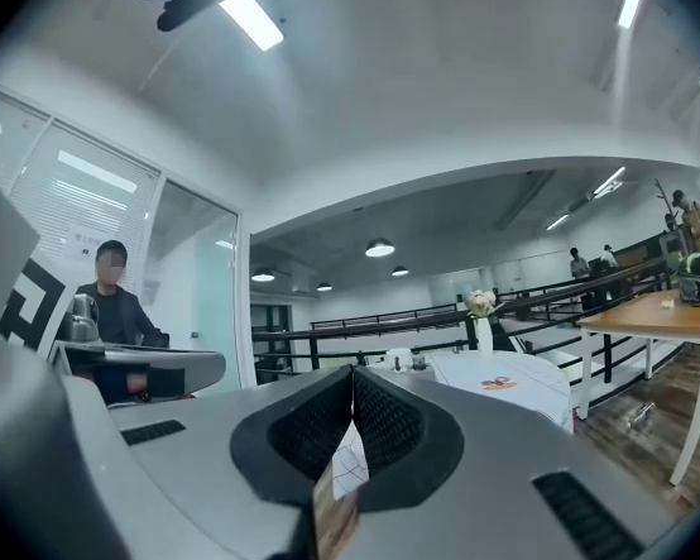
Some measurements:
How far is the cup @ (399, 359) from where the picture was taken?
1) 2.4 feet 2) 3.5 feet
Answer:
1
For this image, determine the depth of the vase @ (483, 324).
1) 2.9 feet 2) 4.8 feet
Answer:
1
What's the length of the vector from the vase @ (483, 324) to the surface at (340, 173)?
1) 2.8 feet 2) 5.8 feet
Answer:
2
dist the surface at (272, 213) to the cup @ (399, 359)?
1) 3.3 feet 2) 6.6 feet
Answer:
2
